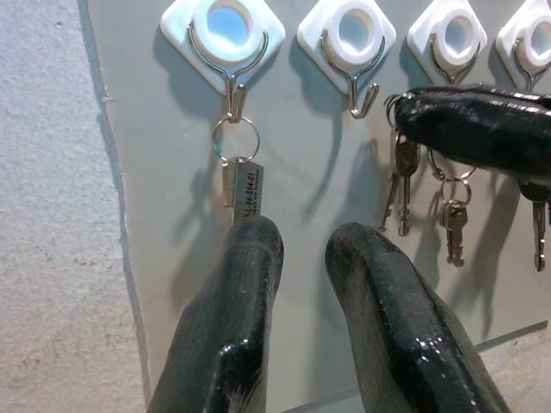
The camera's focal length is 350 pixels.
How far away from the viewer does the keys at [397, 184] sit, in millimeters? Number only. 195
distance the keys at [397, 184] and the small printed tag at [246, 189]
Use millimeters. Number only. 88
Is it more than 67 millimetres from the camera to the rough pale wall at [42, 215]? Yes
The smooth grey panel at [171, 284]: more than 100 millimetres from the lens or not? Yes
From this vantage point, how far off is the spot at pixel [96, 77], in millimeters? Number only. 140
Give me the range from the camera to the spot at pixel [97, 309]. Use millimeters. Number only. 160
What's the depth of the small printed tag at [246, 189] in this frame, in millimeters? Number only. 159
nearer the camera? the spot at pixel [313, 232] or the spot at pixel [52, 139] spot at pixel [52, 139]
